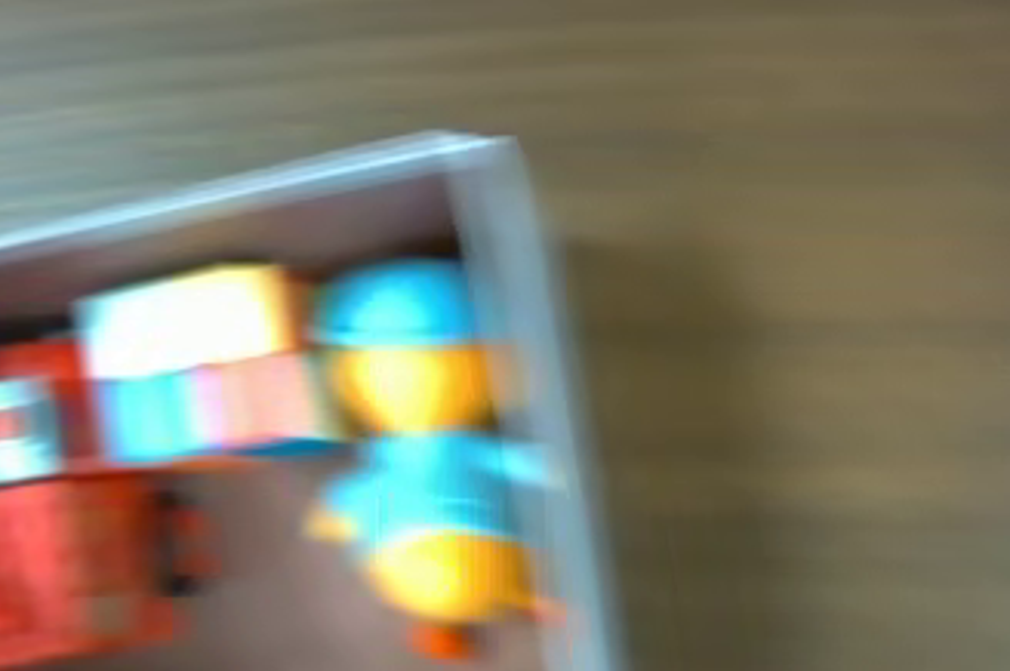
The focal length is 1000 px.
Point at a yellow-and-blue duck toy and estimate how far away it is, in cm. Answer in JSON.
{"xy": [420, 506], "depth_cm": 27.0}
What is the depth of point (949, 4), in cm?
29.9
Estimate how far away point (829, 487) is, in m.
0.30
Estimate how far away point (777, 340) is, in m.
0.30
